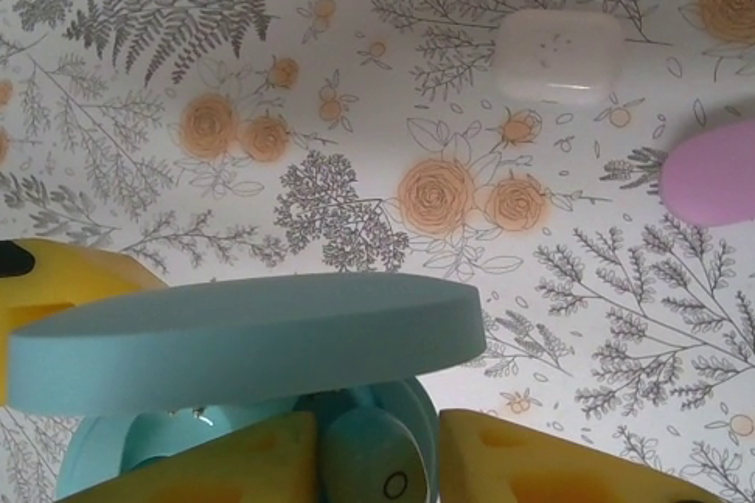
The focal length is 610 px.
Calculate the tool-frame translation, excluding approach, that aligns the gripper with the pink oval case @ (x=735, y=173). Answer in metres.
right 0.154 m / down 0.022 m

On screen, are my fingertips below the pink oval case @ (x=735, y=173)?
yes

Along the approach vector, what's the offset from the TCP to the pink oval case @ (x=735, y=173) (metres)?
approx. 0.165 m

